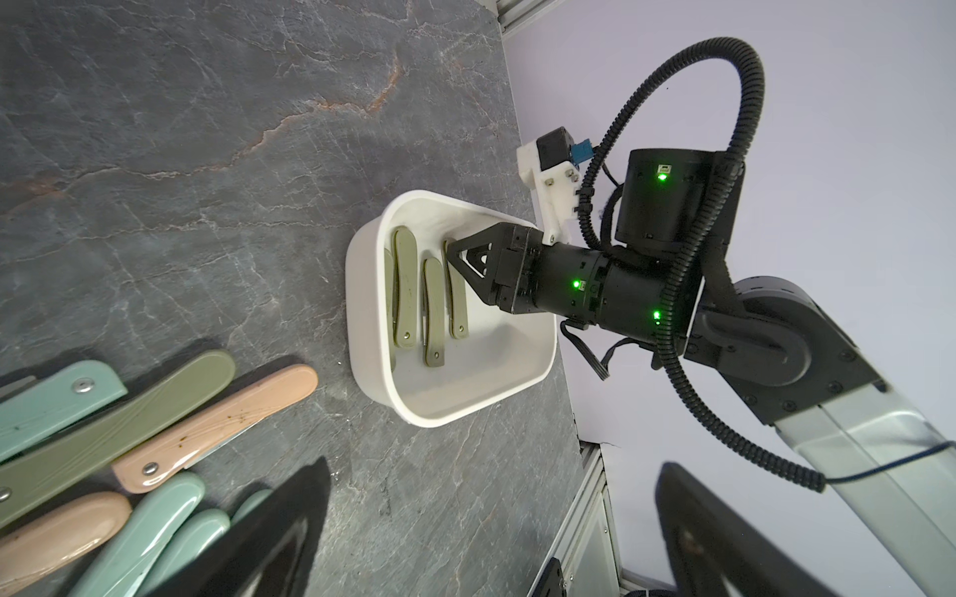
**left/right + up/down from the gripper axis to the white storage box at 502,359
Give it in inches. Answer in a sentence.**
Move the gripper 1.0 inches to the right and 6.2 inches down.

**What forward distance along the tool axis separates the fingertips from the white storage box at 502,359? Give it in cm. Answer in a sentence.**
In the gripper's forward direction, the gap from the tips to the white storage box at 502,359 measures 26.1 centimeters.

